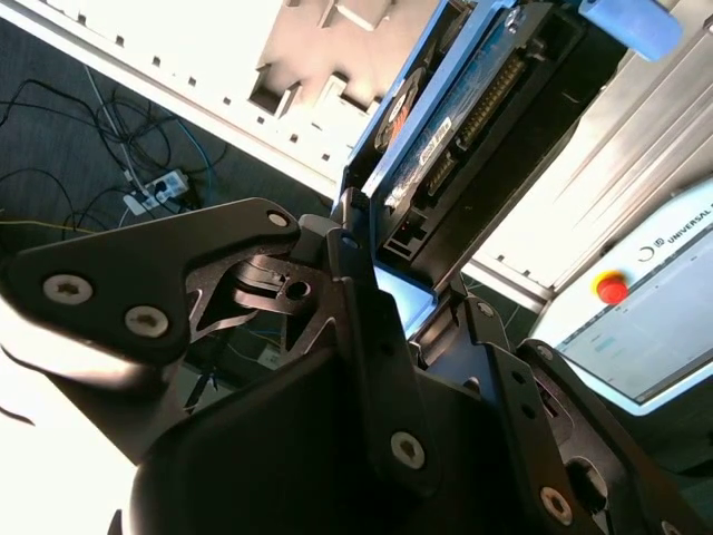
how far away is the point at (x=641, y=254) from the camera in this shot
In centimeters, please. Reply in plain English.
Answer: The point at (x=641, y=254) sits about 47.2 centimetres away.
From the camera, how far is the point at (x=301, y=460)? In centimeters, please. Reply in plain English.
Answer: The camera is 6.4 centimetres from the point at (x=301, y=460).
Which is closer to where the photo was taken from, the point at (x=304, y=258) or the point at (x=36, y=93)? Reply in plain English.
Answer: That would be the point at (x=304, y=258).
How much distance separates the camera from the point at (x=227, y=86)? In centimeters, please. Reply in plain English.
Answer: Looks like 45.5 centimetres.
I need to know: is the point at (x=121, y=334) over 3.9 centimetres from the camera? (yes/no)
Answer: yes
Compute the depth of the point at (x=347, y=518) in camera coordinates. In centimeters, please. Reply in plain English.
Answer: About 6.1 centimetres.
